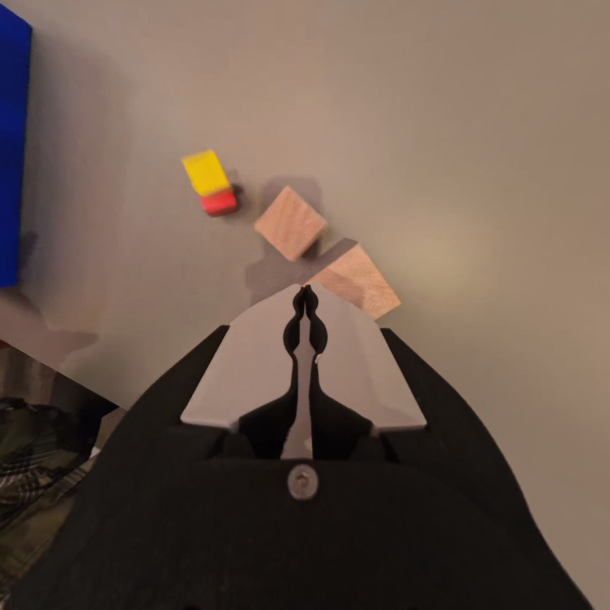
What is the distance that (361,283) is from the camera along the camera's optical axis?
0.583ft

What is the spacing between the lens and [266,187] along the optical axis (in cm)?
22.3

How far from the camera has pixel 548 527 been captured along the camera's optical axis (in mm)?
250

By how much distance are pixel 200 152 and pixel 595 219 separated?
12.23 inches

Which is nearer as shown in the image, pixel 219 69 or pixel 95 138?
pixel 219 69

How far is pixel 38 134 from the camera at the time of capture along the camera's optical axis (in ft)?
0.834

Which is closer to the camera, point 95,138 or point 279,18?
point 279,18

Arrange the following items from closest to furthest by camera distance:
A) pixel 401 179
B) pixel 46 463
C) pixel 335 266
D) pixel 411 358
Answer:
pixel 411 358 → pixel 335 266 → pixel 401 179 → pixel 46 463

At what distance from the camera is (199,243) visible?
0.250 metres

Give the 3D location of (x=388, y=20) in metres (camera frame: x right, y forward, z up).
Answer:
(0.057, 0.176, 0.196)

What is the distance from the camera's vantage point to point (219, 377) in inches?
2.95

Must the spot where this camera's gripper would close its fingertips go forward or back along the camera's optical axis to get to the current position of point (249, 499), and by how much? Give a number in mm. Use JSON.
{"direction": "back", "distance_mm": 97}

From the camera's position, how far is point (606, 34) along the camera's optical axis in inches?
6.15

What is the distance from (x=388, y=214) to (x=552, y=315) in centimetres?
15.2

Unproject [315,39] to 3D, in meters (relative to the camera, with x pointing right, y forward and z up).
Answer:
(0.008, 0.188, 0.195)

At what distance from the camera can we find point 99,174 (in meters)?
0.252

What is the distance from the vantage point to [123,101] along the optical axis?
229 millimetres

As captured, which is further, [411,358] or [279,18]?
[279,18]

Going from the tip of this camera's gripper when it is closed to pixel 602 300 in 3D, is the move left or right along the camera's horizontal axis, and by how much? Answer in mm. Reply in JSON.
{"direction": "right", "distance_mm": 224}

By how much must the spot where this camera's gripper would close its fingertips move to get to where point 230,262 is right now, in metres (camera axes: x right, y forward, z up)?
(-0.073, 0.105, 0.032)

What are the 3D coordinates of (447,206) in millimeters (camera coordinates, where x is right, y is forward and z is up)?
(111, 198, 77)

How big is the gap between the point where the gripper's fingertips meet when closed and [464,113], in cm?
17.3

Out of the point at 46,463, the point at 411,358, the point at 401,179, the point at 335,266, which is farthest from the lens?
the point at 46,463

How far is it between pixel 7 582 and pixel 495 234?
0.564 metres

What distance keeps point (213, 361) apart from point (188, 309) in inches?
8.46

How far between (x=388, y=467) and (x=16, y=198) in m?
0.417

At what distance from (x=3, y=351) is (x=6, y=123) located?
1.923m
